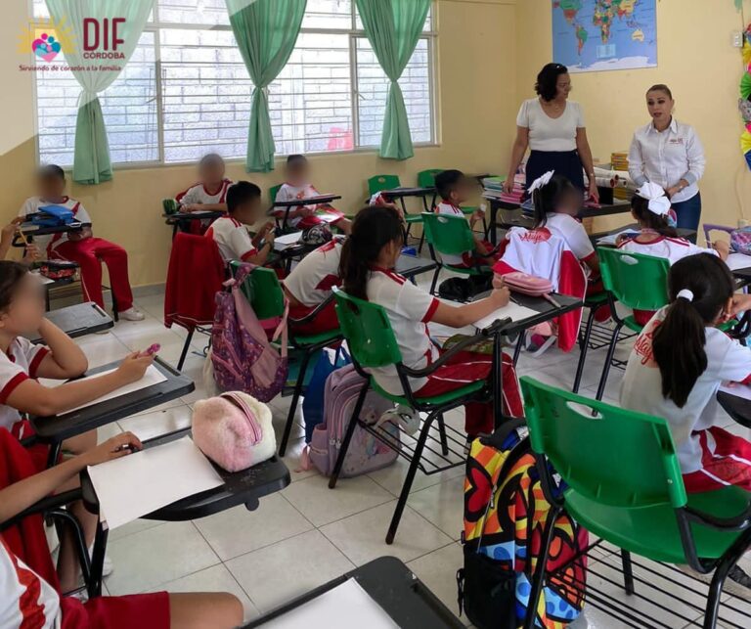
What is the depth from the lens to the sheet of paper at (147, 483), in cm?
129.3
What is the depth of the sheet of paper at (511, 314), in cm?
235.0
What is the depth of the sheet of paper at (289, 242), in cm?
408.6
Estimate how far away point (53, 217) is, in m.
4.824
